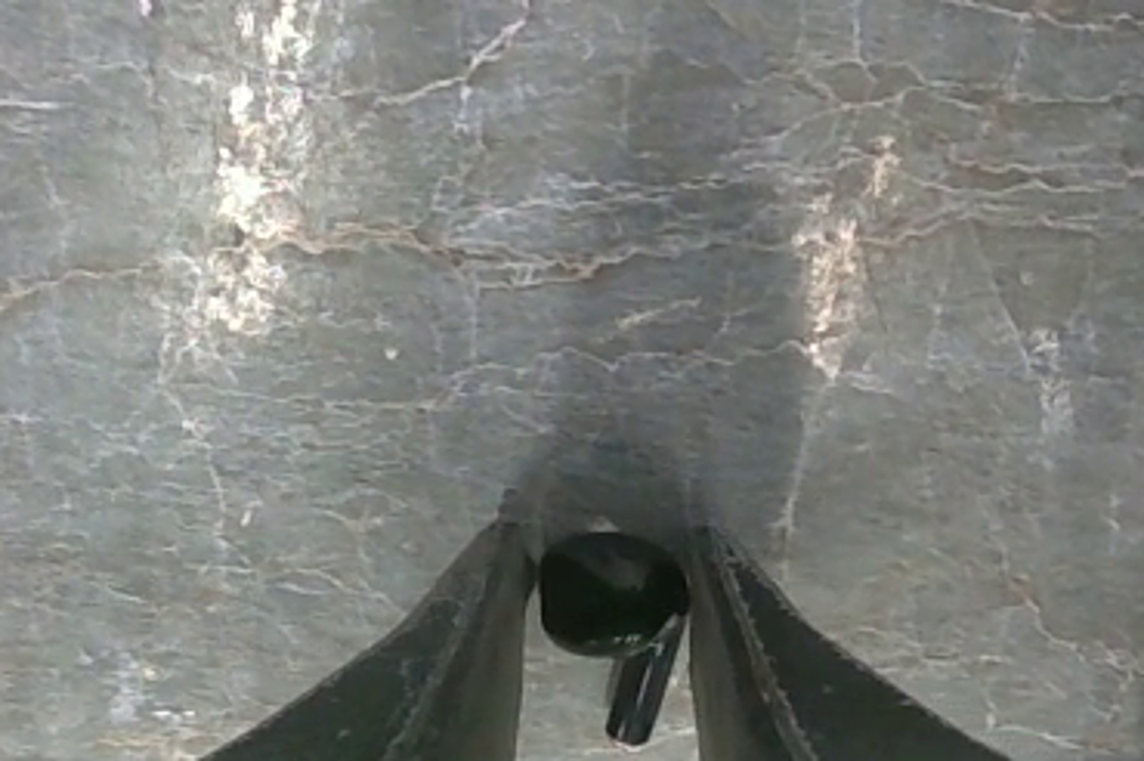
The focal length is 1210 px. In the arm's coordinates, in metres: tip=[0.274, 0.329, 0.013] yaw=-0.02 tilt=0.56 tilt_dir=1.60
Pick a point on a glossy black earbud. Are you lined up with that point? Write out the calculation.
Glossy black earbud: pixel (610, 586)
Spot straight below the gripper: (606, 554)
Gap right in the picture ≈ 0.001 m
Gap up in the picture ≈ -0.003 m
Picture right, in the arm's axes = (cos(yaw), sin(yaw)) = (cos(-0.02), sin(-0.02)) = (1.000, -0.020)
Picture up, in the arm's axes = (-sin(yaw), cos(yaw)) = (0.020, 1.000)
Move = gap right × picture right + gap up × picture up = 0.001 × (1.000, -0.020) + (-0.003) × (0.020, 1.000) = (0.001, -0.003) m
Goal = tip + move = (0.274, 0.329) + (0.001, -0.003) = (0.275, 0.326) m
Distance to move = √(0.001² + (-0.003)²) = 0.003 m
Lined up (within 0.02 m)? 0.003 < 0.02, so yes
